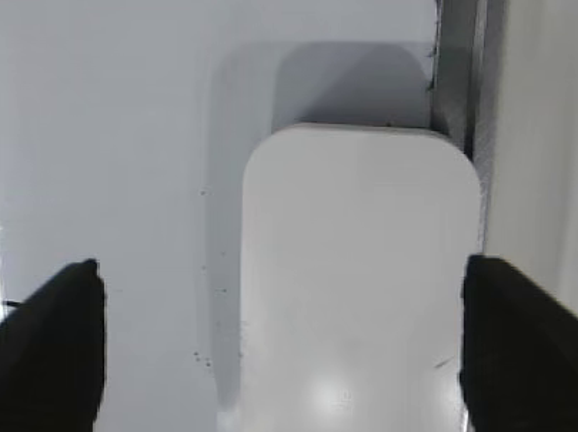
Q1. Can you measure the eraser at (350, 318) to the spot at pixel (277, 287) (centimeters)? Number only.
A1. 2.1

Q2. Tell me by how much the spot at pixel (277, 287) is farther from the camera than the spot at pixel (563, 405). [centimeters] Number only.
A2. 10.8

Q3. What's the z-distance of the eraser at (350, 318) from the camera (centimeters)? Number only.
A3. 19.2

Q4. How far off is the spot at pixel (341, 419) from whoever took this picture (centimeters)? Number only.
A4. 20.3

